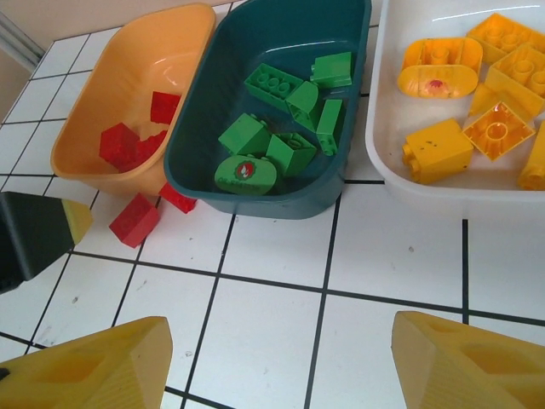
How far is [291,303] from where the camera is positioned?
10.78 inches

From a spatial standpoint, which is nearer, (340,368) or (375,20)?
(340,368)

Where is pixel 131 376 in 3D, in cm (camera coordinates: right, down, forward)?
(-3.0, 3.5, 7.0)

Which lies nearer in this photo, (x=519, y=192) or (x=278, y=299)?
(x=519, y=192)

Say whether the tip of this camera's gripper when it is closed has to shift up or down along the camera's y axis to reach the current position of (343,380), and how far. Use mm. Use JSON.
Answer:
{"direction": "down", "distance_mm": 88}

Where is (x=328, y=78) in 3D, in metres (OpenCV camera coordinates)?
(0.057, -0.132, 0.342)

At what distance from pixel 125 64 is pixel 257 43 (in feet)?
0.62

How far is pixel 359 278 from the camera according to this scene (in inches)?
10.39

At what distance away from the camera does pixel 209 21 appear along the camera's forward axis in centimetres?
39.5

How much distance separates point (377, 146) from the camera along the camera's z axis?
0.810 ft

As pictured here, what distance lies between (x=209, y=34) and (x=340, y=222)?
246 mm

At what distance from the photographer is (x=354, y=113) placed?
0.26 metres

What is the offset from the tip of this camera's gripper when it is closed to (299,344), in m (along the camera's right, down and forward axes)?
(0.019, 0.071, 0.165)

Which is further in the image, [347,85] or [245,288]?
[347,85]

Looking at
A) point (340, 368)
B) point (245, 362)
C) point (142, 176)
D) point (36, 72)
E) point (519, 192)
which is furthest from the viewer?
point (36, 72)

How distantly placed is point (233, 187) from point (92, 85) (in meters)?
0.25

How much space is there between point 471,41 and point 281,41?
0.662ft

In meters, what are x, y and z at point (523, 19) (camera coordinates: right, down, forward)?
(0.229, -0.172, 0.305)

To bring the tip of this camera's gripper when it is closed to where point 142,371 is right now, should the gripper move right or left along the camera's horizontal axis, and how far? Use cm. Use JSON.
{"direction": "left", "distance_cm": 3.2}

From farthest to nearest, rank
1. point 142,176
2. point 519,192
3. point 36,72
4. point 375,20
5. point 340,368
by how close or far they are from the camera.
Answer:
point 36,72, point 375,20, point 142,176, point 340,368, point 519,192

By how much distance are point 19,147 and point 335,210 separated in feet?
1.70

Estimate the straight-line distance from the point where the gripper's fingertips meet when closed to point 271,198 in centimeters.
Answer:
15.7

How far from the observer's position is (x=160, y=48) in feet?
1.50

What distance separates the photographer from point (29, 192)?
465 millimetres

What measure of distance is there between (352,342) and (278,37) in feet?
1.09

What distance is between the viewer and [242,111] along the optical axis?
379 mm

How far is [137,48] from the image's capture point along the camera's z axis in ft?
1.48
